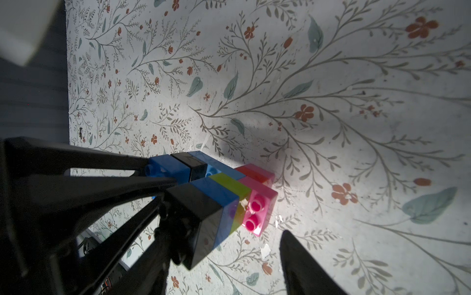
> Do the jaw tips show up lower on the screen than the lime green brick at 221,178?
yes
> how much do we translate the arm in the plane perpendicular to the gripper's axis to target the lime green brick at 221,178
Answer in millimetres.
7 mm to the left; 8 mm up
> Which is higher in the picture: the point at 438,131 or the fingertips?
the point at 438,131
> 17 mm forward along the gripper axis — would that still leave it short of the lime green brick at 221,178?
yes
